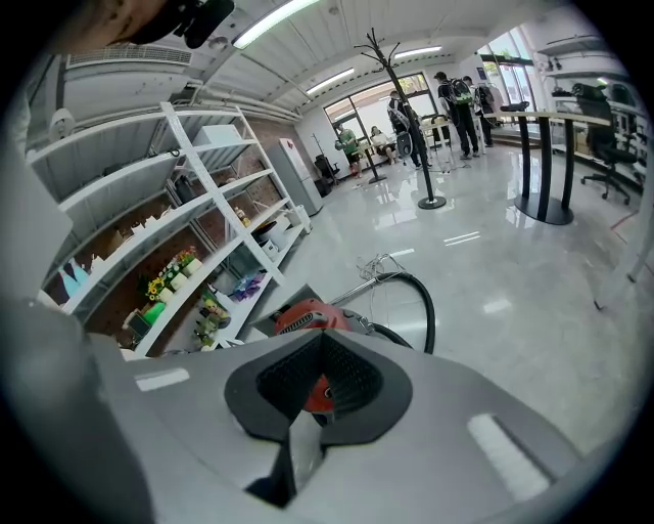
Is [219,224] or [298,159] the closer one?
[219,224]

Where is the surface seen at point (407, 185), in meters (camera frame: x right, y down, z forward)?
(1.234, -1.127, 2.038)

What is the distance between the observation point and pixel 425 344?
0.528 m

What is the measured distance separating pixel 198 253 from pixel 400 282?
181.9 cm

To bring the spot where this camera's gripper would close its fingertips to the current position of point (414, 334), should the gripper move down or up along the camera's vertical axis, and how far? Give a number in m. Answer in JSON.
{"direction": "down", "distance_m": 0.276}

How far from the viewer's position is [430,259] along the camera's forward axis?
2.829 ft

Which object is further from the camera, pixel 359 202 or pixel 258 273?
pixel 359 202

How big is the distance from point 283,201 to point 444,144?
10.041 feet

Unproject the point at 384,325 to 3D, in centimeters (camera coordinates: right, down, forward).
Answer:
(28.9, 32.1, 69.3)

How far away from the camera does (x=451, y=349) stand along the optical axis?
0.461 m

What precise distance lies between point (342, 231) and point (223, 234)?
1.437m

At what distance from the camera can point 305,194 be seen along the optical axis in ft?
8.890

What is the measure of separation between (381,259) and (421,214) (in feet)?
2.283

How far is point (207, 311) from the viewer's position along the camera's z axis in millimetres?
1073

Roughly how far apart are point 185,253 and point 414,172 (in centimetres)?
349.5

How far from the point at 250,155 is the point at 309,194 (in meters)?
1.303

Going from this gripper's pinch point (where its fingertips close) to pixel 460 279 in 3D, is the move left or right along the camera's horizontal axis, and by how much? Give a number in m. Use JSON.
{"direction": "right", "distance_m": 0.718}

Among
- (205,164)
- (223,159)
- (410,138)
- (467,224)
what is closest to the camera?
(467,224)

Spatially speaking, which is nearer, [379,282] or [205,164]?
[379,282]

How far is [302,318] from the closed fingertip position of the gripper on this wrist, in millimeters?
270

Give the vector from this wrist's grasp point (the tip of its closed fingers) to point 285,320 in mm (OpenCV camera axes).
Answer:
(-108, 121, 313)

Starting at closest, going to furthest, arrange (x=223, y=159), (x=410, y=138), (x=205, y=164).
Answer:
(x=205, y=164)
(x=223, y=159)
(x=410, y=138)

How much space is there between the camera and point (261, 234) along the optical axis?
5.020 ft

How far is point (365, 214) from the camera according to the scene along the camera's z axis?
6.119 feet

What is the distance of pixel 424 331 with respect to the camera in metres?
0.582

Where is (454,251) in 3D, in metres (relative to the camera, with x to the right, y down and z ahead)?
(0.812, -0.057, 0.807)

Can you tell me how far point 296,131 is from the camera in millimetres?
4295
